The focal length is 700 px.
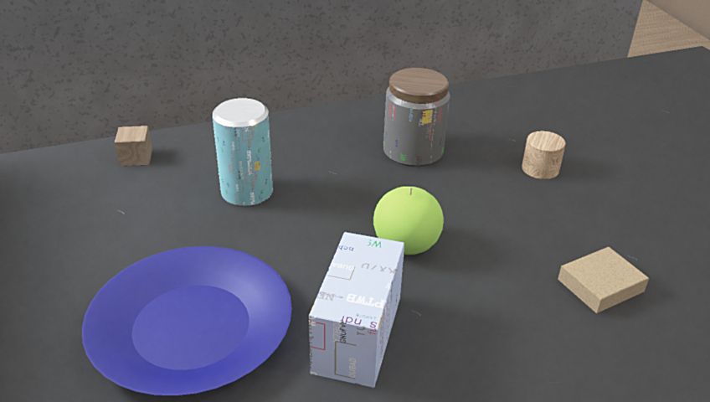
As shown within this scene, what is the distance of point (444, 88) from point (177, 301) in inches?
16.99

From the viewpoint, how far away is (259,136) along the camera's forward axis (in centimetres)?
83.4

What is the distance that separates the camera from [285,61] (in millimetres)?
1258

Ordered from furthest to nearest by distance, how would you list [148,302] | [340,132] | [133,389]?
1. [340,132]
2. [148,302]
3. [133,389]

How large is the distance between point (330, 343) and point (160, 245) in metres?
0.284

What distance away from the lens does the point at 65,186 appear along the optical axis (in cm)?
91.4

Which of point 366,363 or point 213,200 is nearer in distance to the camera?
point 366,363

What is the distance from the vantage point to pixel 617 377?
26.78 inches

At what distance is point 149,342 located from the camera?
2.287 ft

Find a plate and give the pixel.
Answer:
[187, 321]

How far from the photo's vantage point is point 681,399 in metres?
0.660

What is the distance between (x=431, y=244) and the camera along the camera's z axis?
79.5 centimetres

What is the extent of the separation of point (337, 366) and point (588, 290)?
0.286 meters

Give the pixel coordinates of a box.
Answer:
[356, 309]

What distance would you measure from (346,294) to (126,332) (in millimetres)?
232

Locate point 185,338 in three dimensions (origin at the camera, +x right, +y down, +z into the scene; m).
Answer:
(-0.169, 0.137, 0.702)

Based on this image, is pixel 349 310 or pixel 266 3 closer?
pixel 349 310

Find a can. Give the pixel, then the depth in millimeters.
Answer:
(243, 152), 835 millimeters

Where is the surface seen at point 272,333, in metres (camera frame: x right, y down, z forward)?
(-0.081, 0.131, 0.693)

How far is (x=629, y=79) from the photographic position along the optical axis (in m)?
1.199
